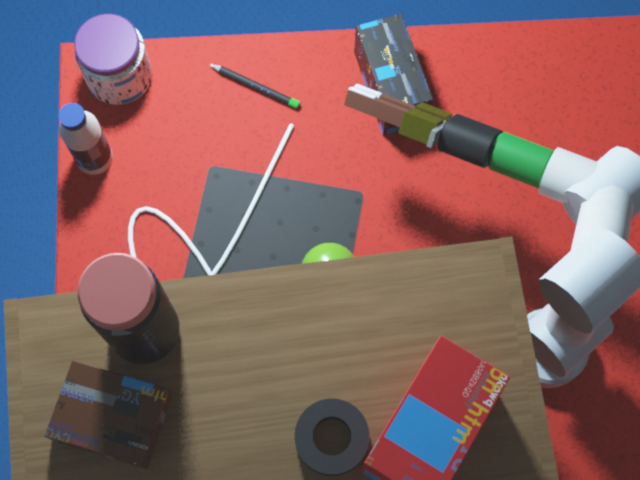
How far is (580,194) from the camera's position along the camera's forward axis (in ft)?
3.65

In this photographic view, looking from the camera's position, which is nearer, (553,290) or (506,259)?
(506,259)

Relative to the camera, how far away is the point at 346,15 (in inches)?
95.57

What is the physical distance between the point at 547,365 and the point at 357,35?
47.7 cm

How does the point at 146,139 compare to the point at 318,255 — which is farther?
the point at 146,139

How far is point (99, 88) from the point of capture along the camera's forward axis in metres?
1.35

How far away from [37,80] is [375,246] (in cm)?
130.4

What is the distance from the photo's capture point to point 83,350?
0.93 m

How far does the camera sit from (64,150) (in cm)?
137.8

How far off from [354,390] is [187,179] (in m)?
0.53

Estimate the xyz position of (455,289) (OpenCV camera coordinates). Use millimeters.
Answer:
(119, 44, 942)

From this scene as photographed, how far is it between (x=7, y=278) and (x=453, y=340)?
1525 millimetres

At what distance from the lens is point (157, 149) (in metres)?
1.38

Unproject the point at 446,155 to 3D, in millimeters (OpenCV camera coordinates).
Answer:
(163, -109, 1376)

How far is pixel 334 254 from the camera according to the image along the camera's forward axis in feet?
4.17

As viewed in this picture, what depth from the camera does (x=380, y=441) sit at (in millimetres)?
833

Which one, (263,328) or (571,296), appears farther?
(571,296)
